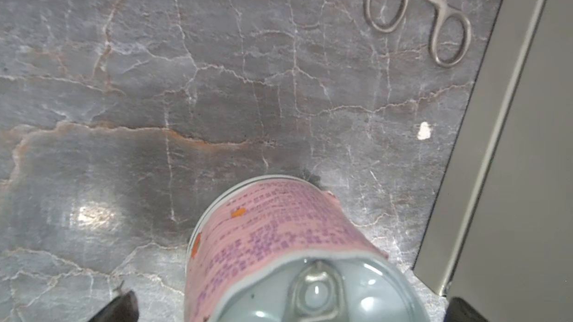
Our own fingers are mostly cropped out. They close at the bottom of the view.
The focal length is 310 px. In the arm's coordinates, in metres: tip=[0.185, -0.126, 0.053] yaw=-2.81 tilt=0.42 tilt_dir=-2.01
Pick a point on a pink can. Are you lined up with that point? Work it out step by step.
Pink can: pixel (267, 234)
Where the gripper would land: (285, 312)
Gap right in the picture ≈ -0.005 m
Gap up in the picture ≈ 0.023 m
Picture right, in the arm's axes = (cos(yaw), sin(yaw)) = (cos(-2.81), sin(-2.81)) = (-0.946, -0.326)
Picture up, in the arm's axes = (-sin(yaw), cos(yaw)) = (0.326, -0.946)
Move = gap right · picture right + gap up · picture up = -0.005 · (-0.946, -0.326) + 0.023 · (0.326, -0.946) = (0.012, -0.020) m
Goal = tip + move = (0.185, -0.126) + (0.012, -0.020) = (0.197, -0.146) m
Distance to move = √(0.012² + (-0.020)²) = 0.023 m
Lined up (within 0.02 m)? 0.023 ≥ 0.02, so no
